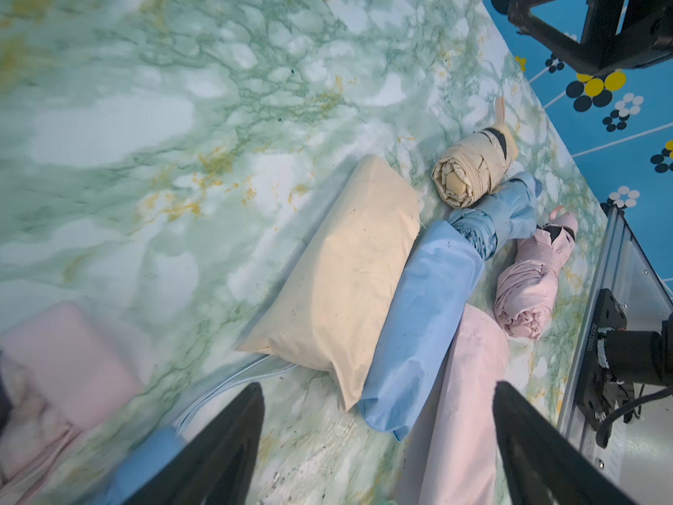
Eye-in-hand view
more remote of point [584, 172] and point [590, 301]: point [584, 172]
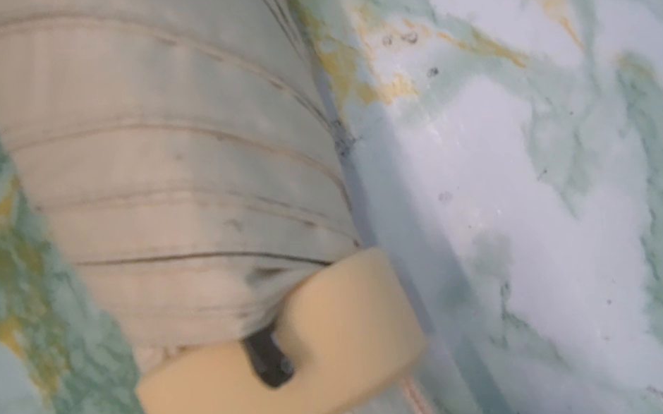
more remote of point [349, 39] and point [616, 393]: point [349, 39]
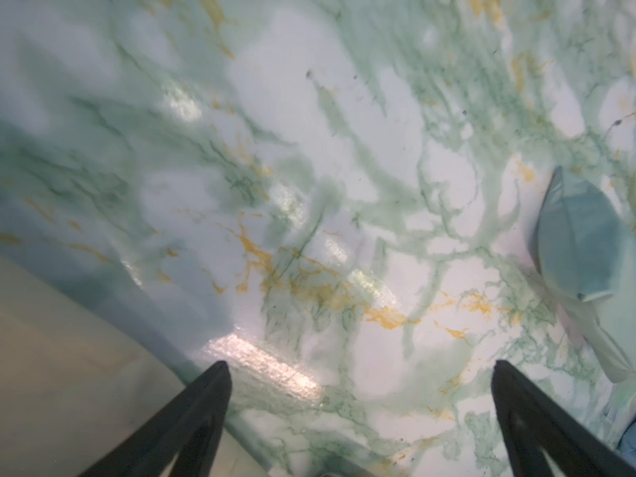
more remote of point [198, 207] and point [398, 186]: point [398, 186]
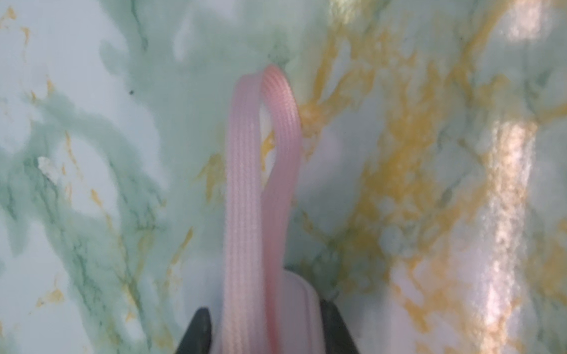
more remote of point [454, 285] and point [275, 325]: point [454, 285]
